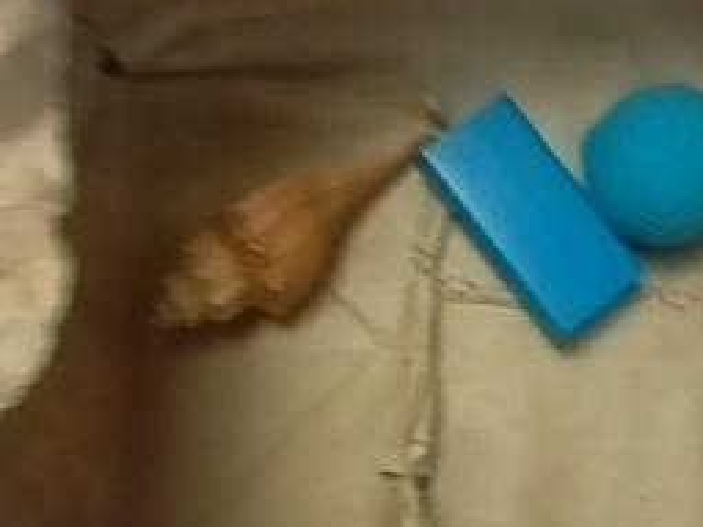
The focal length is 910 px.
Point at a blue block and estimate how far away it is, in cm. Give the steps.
Location: (494, 172)
Opposite edges: (457, 124), (603, 311)
Size in the image = √((603 − 457)² + (311 − 124)²) = 237 px
Real size ≈ 6.1 cm
Distance = focal length × real size ÷ size in the image = 910 × 6.1 ÷ 237 = 23.4 cm
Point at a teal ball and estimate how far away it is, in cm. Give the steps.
Location: (668, 153)
Opposite edges: (663, 86), (663, 246)
Size in the image = 246 − 86 = 160 px
Real size ≈ 3.9 cm
Distance = focal length × real size ÷ size in the image = 910 × 3.9 ÷ 160 = 22.2 cm
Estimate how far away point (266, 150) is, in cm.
25.0
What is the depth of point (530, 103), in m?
0.252
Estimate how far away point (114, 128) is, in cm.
24.7
